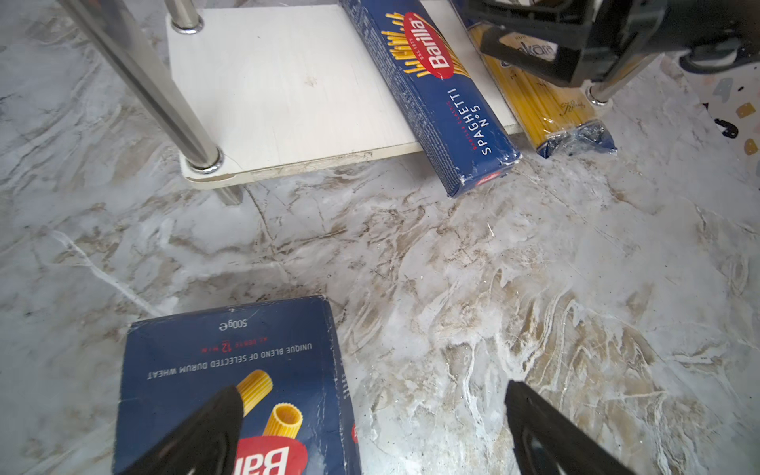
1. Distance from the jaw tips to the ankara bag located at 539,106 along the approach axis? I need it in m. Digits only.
0.259
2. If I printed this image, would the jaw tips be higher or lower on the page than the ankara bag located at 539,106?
lower
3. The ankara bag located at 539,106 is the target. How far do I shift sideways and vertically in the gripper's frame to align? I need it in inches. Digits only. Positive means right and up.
[7.0, 3.3]
